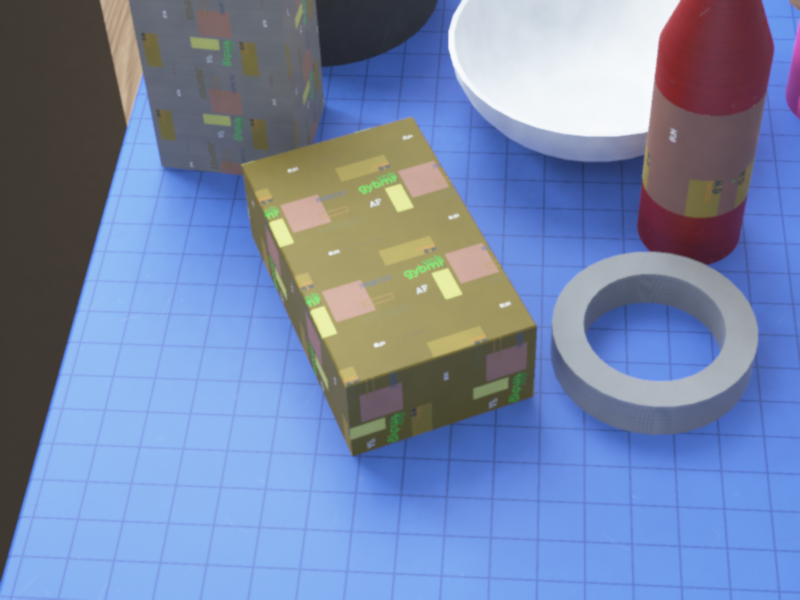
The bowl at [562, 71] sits 101.9 cm from the camera.
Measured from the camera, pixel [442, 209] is 86.1 cm away.
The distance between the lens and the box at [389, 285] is 82.5 cm.
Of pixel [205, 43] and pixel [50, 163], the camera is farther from pixel [50, 163].
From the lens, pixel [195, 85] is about 92.0 cm away.
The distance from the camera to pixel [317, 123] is 99.4 cm.
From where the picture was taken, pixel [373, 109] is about 100.7 cm away.
